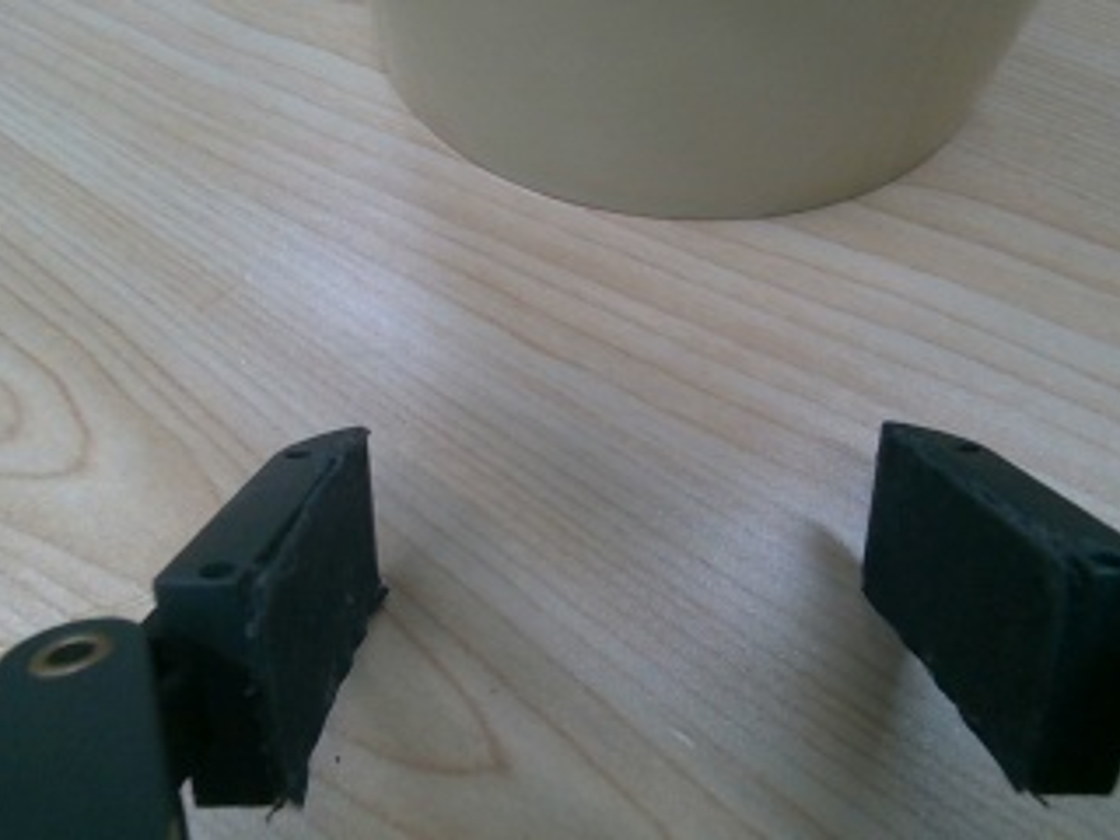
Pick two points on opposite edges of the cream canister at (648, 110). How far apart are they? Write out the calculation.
Real size: about 10.6 cm
Edges: (411, 110), (971, 110)
Apparent size = 971 - 411 = 560 px
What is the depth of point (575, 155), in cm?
13.2
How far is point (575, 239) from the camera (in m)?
0.137
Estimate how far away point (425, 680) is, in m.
0.099
